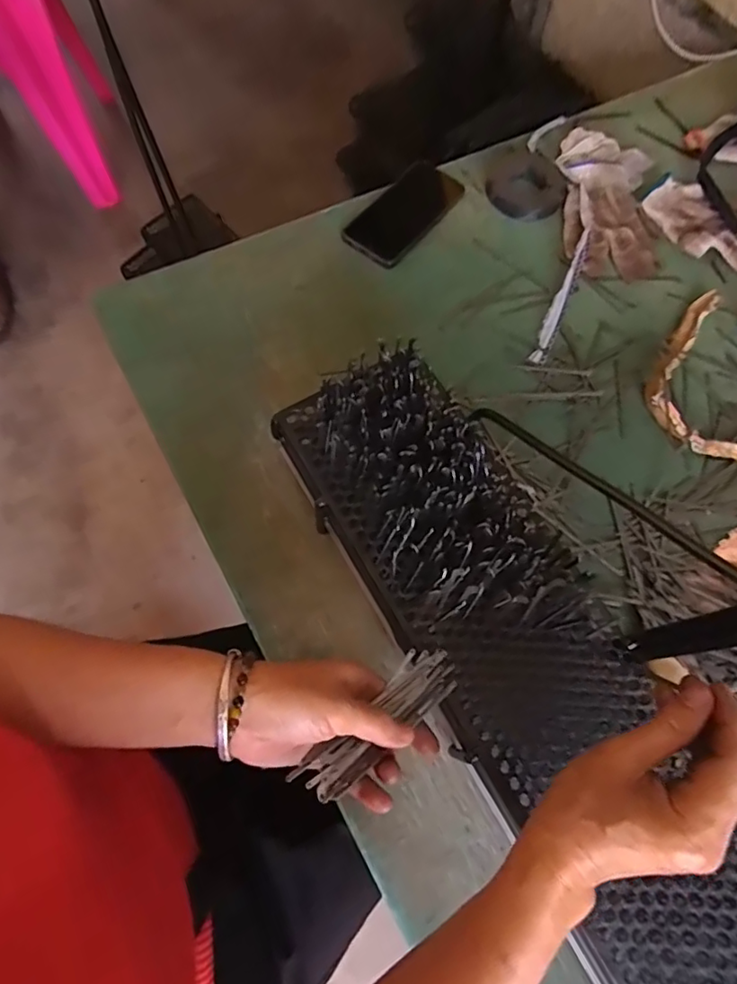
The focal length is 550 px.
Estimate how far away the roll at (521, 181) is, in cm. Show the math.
Opposite edges: (484, 185), (566, 185)
True size across the line of sight ≈ 10.2 cm
Size in the image = 566 − 484 = 82 px
Distance = focal length × true size / size in the image = 550 × 10.2 / 82 = 68.4 cm
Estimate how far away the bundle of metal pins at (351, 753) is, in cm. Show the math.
Opposite edges: (309, 789), (446, 654)
True size across the line of sight ≈ 12.7 cm
Size in the image = √((446 − 309)² + (789 − 654)²) = 192 px
Distance = focal length × true size / size in the image = 550 × 12.7 / 192 = 36.4 cm
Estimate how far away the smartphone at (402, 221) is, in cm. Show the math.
Opposite edges: (362, 254), (444, 172)
True size across the line of sight ≈ 14.0 cm
Size in the image = √((444 − 362)² + (254 − 172)²) = 116 px
Distance = focal length × true size / size in the image = 550 × 14.0 / 116 = 66.4 cm
